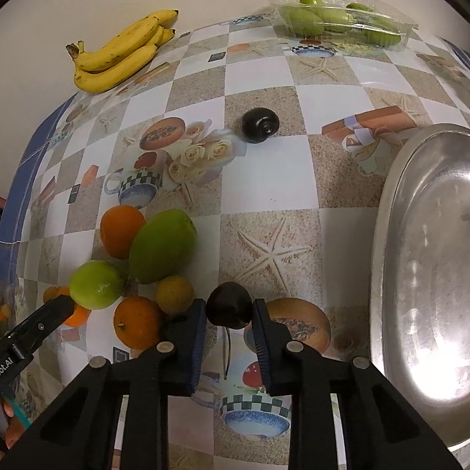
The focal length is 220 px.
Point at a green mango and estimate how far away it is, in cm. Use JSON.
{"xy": [166, 242], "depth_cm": 12.5}
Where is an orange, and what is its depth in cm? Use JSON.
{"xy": [122, 222], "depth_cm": 14.0}
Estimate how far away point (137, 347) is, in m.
0.13
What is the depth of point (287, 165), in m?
0.14
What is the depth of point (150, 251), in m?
0.13
